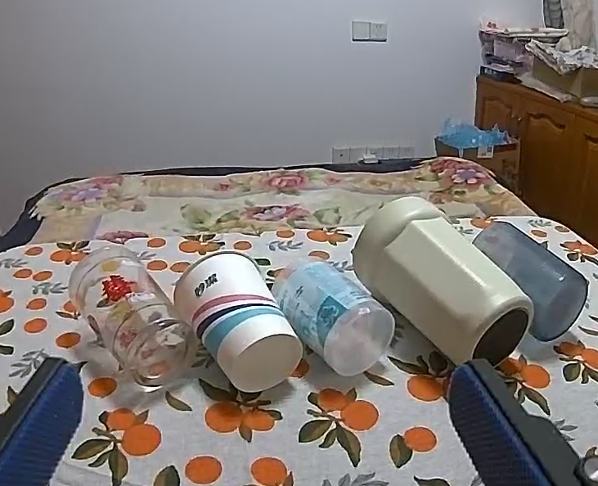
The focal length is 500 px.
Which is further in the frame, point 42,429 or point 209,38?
point 209,38

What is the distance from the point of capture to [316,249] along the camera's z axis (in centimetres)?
52.0

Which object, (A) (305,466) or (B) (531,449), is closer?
(B) (531,449)

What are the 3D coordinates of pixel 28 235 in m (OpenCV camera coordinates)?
(-0.656, -0.015, 1.097)

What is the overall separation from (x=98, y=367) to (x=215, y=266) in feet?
0.38

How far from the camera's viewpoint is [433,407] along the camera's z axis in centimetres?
31.3

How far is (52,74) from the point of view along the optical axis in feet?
6.52

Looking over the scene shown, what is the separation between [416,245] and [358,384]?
11.0cm

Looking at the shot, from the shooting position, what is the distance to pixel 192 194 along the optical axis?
1394mm

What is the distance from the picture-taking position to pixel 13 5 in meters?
1.81

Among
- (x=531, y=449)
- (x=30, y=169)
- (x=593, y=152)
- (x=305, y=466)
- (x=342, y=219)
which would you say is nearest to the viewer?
(x=531, y=449)

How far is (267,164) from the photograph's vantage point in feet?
7.83

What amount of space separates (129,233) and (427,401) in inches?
34.99

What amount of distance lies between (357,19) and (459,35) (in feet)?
1.81

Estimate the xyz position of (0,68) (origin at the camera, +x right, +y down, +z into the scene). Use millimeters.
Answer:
(-1361, -797, 1911)

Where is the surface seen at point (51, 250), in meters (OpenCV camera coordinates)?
(-0.265, 0.010, 0.494)

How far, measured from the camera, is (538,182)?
6.488ft

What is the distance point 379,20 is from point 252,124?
2.595 feet

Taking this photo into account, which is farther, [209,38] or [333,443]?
[209,38]

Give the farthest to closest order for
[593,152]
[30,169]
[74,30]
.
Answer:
[30,169] > [74,30] > [593,152]

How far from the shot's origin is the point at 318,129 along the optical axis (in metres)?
2.37

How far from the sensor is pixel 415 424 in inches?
11.85

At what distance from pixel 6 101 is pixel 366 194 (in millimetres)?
1712
